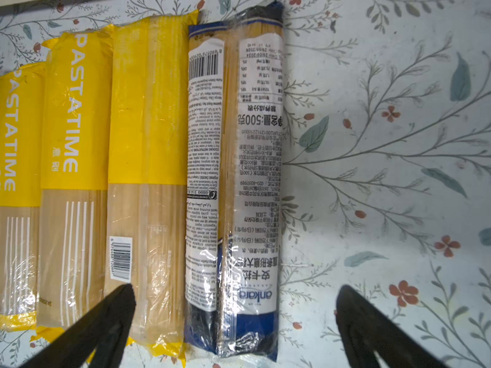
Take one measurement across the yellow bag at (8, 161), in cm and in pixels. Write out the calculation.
Actual size ≈ 26.0 cm
Edge pixels: (1, 328), (13, 71)
Size in pixels = √((13 - 1)² + (328 - 71)²) = 257 px
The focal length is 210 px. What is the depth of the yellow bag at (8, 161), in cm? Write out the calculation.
Distance from the camera = focal length × actual size / size in pixels = 210 × 26.0 / 257 = 21.2 cm
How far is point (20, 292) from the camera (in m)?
0.218
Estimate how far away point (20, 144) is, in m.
0.221
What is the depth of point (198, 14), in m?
0.198
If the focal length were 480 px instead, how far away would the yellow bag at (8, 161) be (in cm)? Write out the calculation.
Distance from the camera = focal length × actual size / size in pixels = 480 × 26.0 / 257 = 48.6 cm
